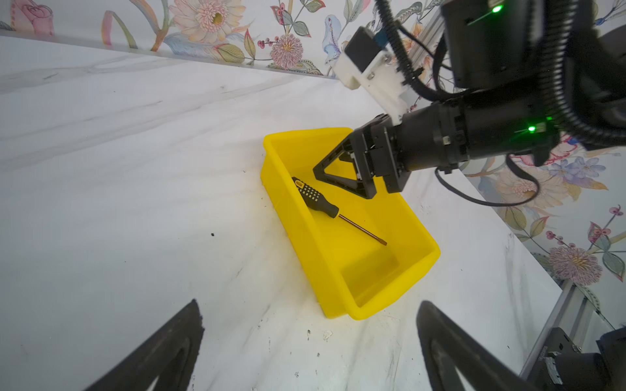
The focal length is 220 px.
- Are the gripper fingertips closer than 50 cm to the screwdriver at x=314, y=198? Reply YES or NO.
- YES.
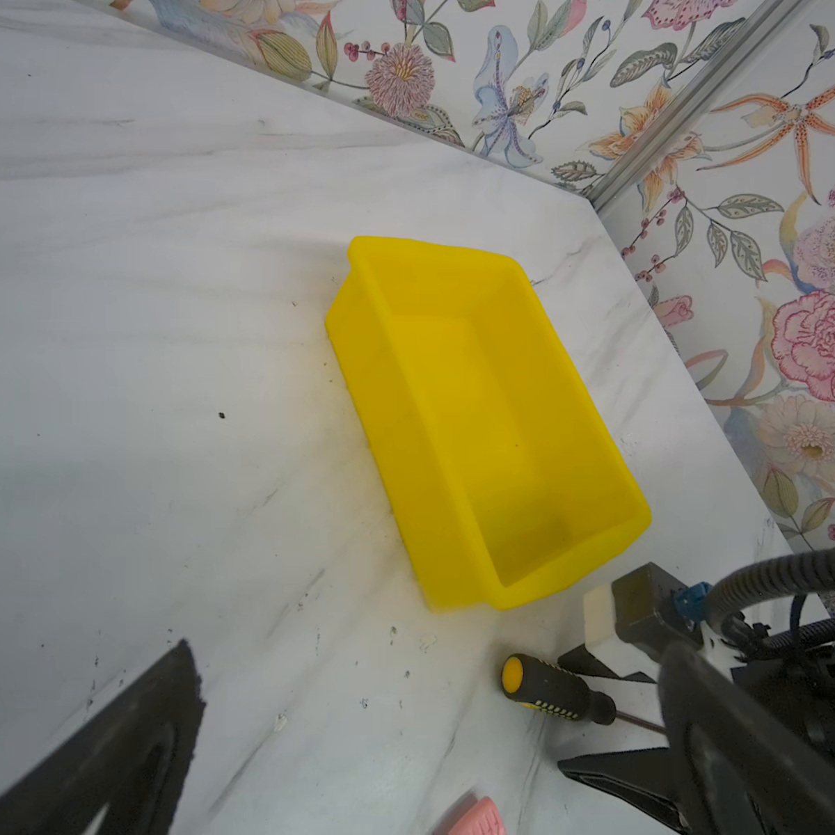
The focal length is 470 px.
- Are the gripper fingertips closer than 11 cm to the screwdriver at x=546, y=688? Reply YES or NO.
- NO.
